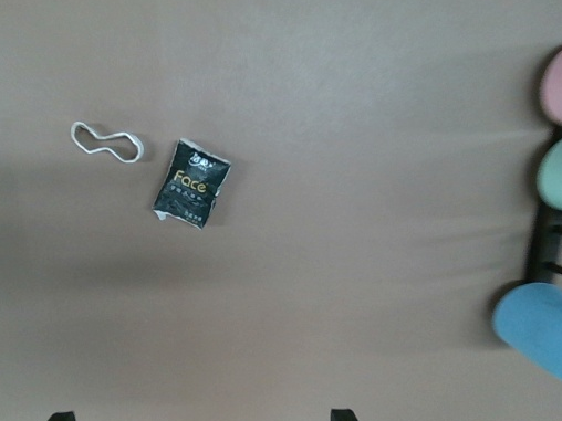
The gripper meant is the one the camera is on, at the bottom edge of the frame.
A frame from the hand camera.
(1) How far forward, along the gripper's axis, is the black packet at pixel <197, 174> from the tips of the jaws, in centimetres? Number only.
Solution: 25.3
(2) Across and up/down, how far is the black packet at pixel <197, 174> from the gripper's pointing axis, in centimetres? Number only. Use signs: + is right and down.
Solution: (-2.0, -11.3)
